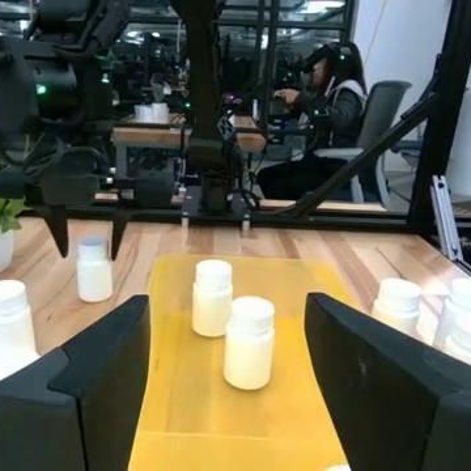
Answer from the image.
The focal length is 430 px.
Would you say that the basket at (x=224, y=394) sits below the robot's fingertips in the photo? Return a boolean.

true

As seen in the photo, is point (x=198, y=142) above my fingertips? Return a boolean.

true

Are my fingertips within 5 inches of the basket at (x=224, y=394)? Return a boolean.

false

